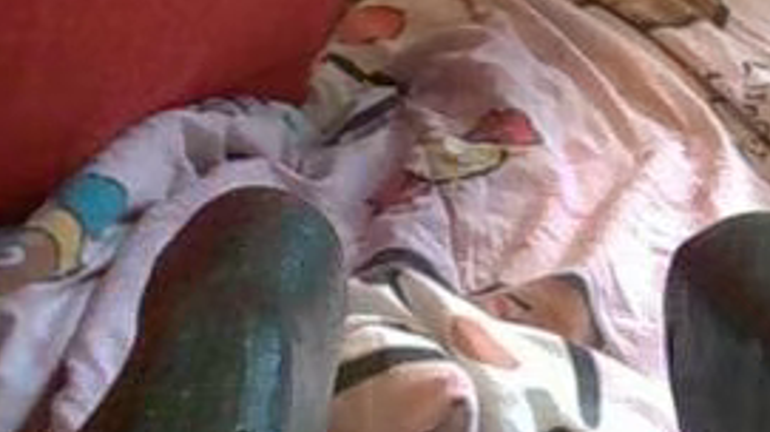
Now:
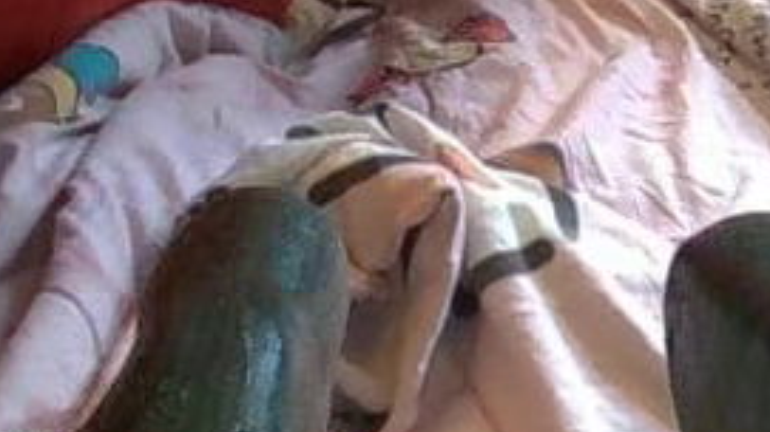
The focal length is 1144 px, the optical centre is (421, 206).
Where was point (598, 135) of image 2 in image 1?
[624, 256]
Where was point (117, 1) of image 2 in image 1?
[126, 119]
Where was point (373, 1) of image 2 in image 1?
[397, 78]
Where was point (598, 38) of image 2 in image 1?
[627, 133]
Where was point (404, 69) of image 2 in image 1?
[426, 175]
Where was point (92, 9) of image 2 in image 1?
[98, 132]
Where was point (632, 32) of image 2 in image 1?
[664, 127]
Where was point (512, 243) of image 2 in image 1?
out of view
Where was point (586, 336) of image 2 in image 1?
out of view
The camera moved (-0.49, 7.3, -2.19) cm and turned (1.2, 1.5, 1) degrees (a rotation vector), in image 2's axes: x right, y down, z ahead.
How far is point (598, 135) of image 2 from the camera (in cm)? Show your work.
Same point in image 1: (624, 256)
Lens distortion: small
Corrected for the turn = (624, 256) rotated by (-1.2, -1.5, -1) degrees = (594, 276)
Disparity in y = 276 - 135 = 141 px
Pixels from centre = 276 - 206 = 70 px
Depth = (focal length * move down - pixels from centre * move ahead) / disparity = (1144 * 7.3 - 70 * (-2.19)) / 141 = (8351.2 - (-153.3)) / 141 = 8504.5 / 141 = 60.3 cm
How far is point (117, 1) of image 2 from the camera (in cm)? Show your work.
Same point in image 1: (126, 119)
Lens distortion: small
Corrected for the turn = (126, 119) rotated by (-1.2, -1.5, -1) degrees = (93, 148)
Disparity in y = 148 - 1 = 147 px
Pixels from centre = 148 - 206 = -58 px
Depth = (focal length * move down - pixels from centre * move ahead) / disparity = (1144 * 7.3 - (-58) * (-2.19)) / 147 = (8351.2 - 127.02) / 147 = 8224.18 / 147 = 55.9 cm
